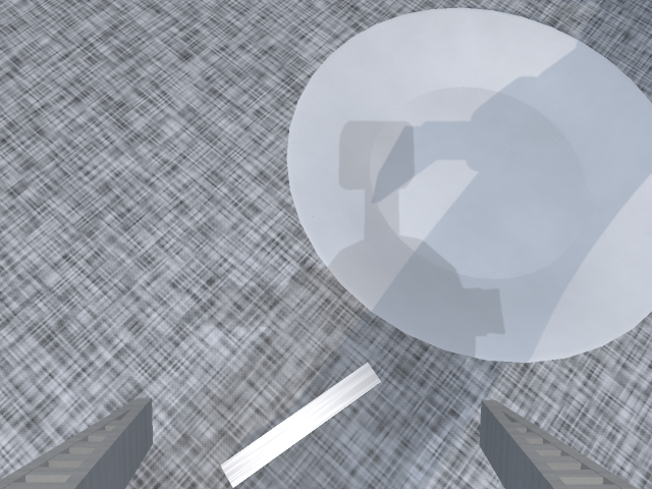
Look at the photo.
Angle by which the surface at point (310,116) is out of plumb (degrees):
66
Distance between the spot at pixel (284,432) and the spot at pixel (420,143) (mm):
190
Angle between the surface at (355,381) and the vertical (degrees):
90
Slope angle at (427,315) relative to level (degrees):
24
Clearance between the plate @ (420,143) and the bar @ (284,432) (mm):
24
